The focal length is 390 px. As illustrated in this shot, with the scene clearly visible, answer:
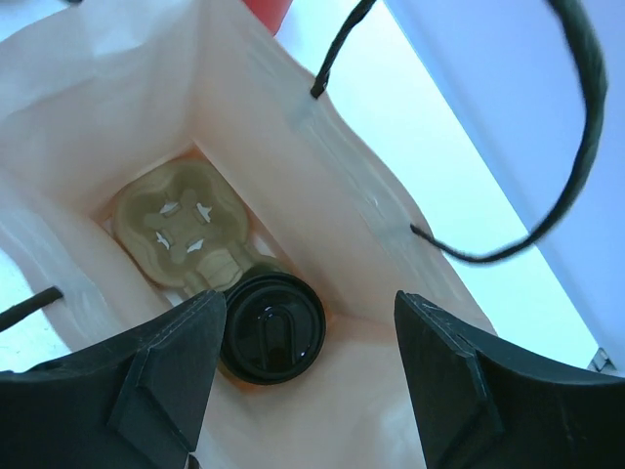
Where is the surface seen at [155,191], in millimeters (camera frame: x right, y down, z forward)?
(-139, -38, 345)

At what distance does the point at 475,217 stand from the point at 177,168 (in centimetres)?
40.7

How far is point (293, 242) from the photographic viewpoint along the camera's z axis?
14.05 inches

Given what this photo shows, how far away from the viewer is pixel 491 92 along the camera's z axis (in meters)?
0.511

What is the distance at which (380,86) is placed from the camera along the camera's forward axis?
0.512m

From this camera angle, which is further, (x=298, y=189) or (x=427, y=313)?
(x=298, y=189)

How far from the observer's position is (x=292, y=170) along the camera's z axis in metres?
0.278

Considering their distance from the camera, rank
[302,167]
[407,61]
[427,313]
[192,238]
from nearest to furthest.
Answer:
1. [427,313]
2. [302,167]
3. [192,238]
4. [407,61]

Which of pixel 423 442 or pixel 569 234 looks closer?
pixel 423 442

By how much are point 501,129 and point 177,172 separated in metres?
0.438

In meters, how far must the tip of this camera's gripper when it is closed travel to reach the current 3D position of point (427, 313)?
0.053

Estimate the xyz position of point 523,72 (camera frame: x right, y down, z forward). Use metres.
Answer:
(0.262, -0.197, 0.467)

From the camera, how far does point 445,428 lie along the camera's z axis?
9.3 cm

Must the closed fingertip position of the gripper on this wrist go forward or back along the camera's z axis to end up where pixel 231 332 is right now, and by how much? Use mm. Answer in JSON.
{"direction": "forward", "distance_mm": 142}

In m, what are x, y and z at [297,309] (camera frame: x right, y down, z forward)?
(-0.010, 0.060, 0.304)

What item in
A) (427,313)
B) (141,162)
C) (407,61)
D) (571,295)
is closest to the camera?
(427,313)

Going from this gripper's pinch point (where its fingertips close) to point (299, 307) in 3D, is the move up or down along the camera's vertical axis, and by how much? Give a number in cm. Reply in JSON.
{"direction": "down", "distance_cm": 4.0}

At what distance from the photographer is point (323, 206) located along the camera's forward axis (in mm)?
277

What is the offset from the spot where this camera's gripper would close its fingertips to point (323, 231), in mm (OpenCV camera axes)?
(13, -20, 152)

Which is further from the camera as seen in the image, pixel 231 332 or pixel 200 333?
pixel 231 332

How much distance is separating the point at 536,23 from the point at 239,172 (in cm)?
37.4

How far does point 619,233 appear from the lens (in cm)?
49.4

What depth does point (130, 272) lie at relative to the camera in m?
0.317

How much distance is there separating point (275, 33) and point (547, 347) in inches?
22.72

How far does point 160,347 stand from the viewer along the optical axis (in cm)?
8.9

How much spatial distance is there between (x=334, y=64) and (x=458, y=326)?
18.00 inches

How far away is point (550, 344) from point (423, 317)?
1.900 feet
